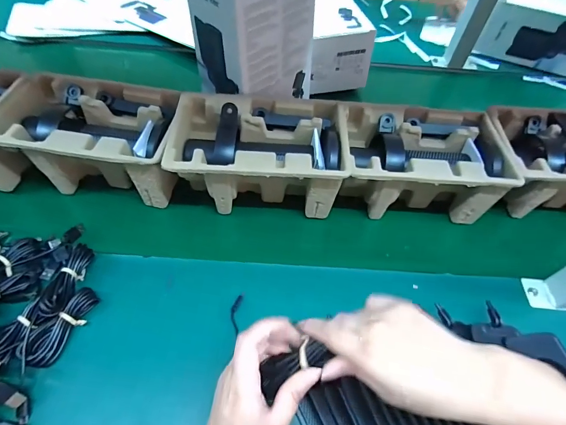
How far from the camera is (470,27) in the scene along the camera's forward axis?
0.702 metres

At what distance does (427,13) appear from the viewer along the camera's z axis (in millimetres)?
917

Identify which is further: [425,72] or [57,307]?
[425,72]

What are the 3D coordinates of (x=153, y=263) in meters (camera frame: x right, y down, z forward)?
(-0.159, 0.062, 0.425)

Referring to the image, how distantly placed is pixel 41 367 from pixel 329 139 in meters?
0.416

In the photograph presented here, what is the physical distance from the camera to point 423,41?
84.4 cm

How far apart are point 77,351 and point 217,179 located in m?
0.244

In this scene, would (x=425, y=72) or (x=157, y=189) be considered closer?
(x=157, y=189)

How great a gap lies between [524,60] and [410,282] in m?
0.664

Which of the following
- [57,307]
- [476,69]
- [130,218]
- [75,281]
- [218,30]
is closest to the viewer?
[57,307]

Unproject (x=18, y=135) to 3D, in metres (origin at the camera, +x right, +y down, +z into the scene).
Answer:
(-0.327, -0.095, 0.430)

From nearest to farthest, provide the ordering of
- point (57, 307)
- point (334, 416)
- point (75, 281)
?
1. point (334, 416)
2. point (57, 307)
3. point (75, 281)

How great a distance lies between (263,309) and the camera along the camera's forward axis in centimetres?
47.3

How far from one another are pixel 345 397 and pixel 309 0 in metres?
0.504

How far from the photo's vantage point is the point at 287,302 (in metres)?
0.481

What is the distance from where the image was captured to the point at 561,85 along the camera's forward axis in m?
0.794

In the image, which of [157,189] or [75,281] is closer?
[75,281]

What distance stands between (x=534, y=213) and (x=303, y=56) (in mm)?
456

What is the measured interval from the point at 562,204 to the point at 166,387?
63.1 centimetres

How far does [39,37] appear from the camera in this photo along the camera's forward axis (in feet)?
2.448

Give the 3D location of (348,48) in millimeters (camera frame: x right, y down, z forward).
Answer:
(117, -292, 617)

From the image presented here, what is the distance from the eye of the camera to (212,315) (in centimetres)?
44.8

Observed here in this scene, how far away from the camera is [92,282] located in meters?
0.415
